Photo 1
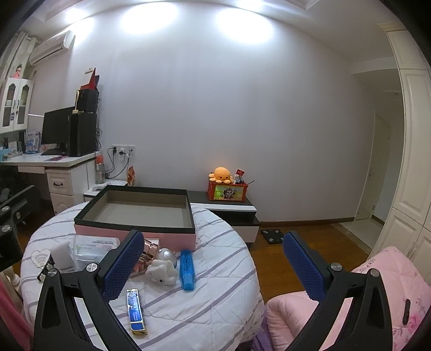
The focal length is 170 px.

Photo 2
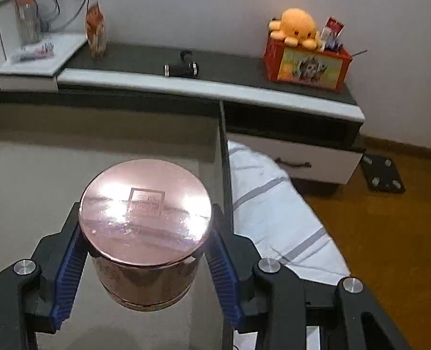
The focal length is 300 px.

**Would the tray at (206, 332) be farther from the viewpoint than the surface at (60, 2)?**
no

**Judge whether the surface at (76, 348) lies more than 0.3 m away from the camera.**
no

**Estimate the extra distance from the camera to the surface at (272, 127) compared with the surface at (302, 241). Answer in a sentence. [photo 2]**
The camera's distance to the surface at (272, 127) is greater than its distance to the surface at (302, 241) by 0.83 m.

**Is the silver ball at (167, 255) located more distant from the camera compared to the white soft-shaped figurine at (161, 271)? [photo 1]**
yes

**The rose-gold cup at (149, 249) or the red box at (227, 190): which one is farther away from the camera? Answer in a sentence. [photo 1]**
Between the rose-gold cup at (149, 249) and the red box at (227, 190), the one lying at greater depth is the red box.

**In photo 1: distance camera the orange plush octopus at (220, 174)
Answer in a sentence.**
The distance from the camera to the orange plush octopus at (220, 174) is 1.40 m.

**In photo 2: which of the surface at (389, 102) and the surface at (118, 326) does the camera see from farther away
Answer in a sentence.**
Between the surface at (389, 102) and the surface at (118, 326), the more distant from the lens is the surface at (389, 102).

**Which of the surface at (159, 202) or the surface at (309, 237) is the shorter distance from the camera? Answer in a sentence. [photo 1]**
Of the two, the surface at (159, 202) and the surface at (309, 237), the one nearest the camera is the surface at (159, 202).

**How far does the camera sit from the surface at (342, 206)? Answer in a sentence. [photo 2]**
The range from the camera to the surface at (342, 206) is 1.24 m.

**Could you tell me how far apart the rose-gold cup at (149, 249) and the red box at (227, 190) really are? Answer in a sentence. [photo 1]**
The rose-gold cup at (149, 249) and the red box at (227, 190) are 1.19 m apart.

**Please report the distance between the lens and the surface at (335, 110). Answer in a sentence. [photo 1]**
The surface at (335, 110) has a depth from the camera of 1.56 m.

